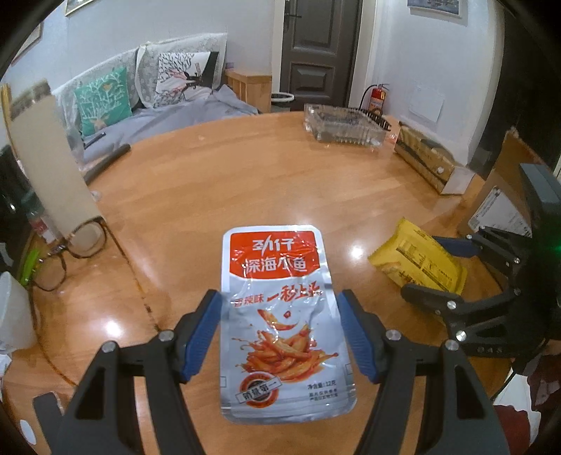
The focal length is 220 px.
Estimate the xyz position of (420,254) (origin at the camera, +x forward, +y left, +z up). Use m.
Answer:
(0.174, -0.135, -0.017)

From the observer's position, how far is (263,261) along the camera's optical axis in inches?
5.36

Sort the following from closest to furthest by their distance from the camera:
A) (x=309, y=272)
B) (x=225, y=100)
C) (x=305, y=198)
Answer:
(x=309, y=272) < (x=305, y=198) < (x=225, y=100)

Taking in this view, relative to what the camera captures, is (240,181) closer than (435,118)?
Yes

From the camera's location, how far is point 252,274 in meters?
0.130

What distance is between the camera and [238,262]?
136 mm

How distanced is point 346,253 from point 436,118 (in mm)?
1966

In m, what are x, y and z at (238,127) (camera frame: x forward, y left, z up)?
(0.426, 0.091, 0.242)

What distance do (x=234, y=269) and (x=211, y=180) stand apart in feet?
0.639

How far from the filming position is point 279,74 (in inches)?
54.90

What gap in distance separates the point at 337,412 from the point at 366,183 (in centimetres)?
29.8

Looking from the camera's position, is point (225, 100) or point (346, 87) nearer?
point (225, 100)

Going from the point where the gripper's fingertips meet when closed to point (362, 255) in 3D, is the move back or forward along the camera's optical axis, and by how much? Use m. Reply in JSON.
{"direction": "forward", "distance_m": 0.081}

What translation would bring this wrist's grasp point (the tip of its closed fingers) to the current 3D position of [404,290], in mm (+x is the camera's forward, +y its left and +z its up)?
(31, -109, -12)

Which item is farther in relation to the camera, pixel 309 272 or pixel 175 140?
pixel 175 140

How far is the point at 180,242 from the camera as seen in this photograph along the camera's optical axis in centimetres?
21.0

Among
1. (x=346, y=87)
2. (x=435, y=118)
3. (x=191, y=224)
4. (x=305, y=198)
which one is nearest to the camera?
(x=191, y=224)

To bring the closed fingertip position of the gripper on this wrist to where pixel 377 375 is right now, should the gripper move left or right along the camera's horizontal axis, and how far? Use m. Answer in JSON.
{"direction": "right", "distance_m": 0.038}

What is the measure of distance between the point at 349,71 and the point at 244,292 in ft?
8.391

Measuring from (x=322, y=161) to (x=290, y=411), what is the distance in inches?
13.23

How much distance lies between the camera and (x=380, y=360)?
2.72 inches

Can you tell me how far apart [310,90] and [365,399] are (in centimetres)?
234.0

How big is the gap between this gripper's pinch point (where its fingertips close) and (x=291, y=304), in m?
0.014

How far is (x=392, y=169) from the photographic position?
1.133 ft

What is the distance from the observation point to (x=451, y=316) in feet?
0.371

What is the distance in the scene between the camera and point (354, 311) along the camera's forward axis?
9.9 cm

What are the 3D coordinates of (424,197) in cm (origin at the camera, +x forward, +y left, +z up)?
(29.8, -24.3, 6.6)
